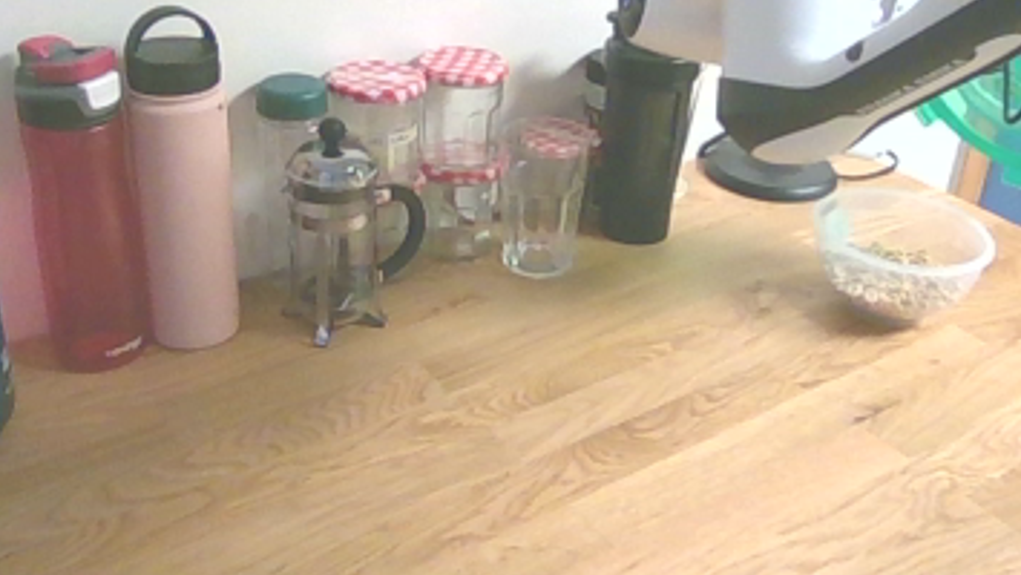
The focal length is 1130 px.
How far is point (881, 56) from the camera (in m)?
0.615
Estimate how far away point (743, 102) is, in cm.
69.9
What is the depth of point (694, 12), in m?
0.763
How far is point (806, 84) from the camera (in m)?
0.669
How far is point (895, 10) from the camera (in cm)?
84.9
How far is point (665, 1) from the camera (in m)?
0.755
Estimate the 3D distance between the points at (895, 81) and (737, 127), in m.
0.119
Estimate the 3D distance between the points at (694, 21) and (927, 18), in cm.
20.9
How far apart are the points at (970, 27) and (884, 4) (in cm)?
29.6
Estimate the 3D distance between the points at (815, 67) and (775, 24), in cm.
4.0
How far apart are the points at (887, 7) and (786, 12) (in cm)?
19.8
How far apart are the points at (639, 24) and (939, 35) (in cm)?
23.8
